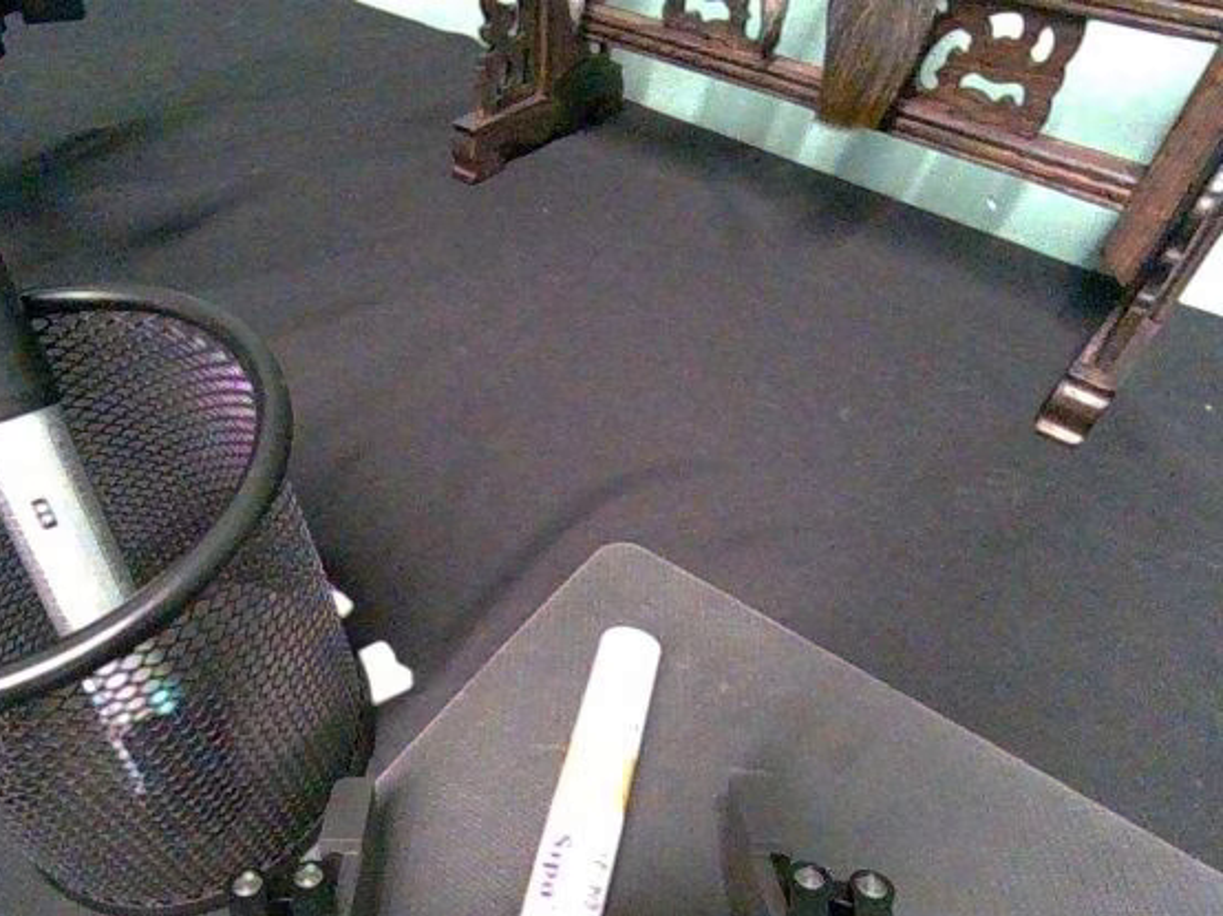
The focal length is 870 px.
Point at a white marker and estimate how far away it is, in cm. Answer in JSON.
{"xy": [564, 910], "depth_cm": 16.4}
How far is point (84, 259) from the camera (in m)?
0.341
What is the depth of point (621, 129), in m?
0.403
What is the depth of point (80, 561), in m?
0.151
